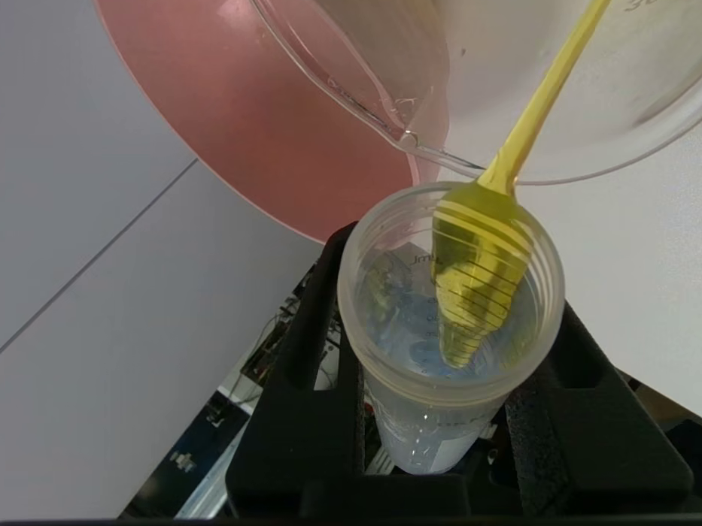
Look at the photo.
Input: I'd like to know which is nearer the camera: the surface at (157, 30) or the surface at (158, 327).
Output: The surface at (157, 30).
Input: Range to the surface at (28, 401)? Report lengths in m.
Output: 0.38 m.
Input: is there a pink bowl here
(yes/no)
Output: Yes.
